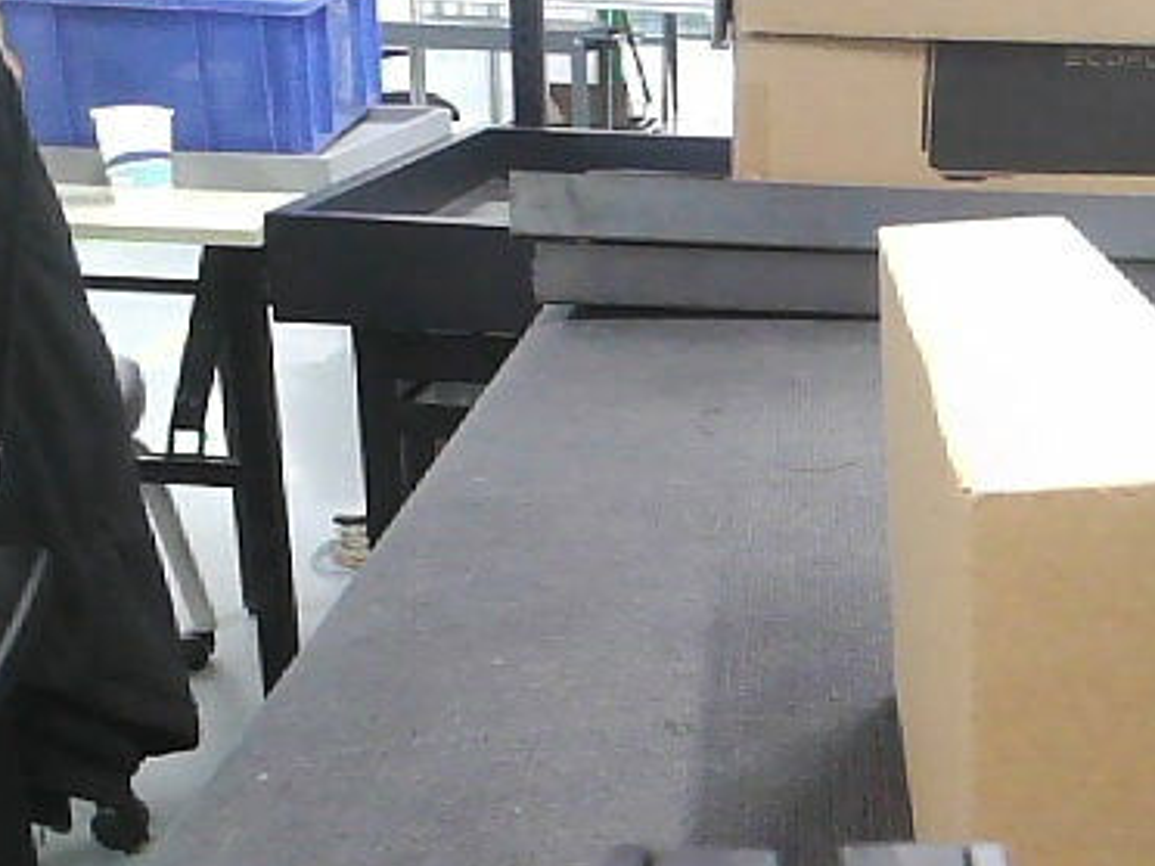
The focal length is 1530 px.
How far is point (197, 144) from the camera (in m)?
1.554
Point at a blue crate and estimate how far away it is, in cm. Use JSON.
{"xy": [249, 72], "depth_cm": 153.0}
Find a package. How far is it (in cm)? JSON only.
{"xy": [1106, 529], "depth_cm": 22.8}
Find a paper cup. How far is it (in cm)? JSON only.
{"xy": [135, 135], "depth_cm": 144.8}
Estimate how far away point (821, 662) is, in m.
0.508
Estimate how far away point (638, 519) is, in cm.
62.9
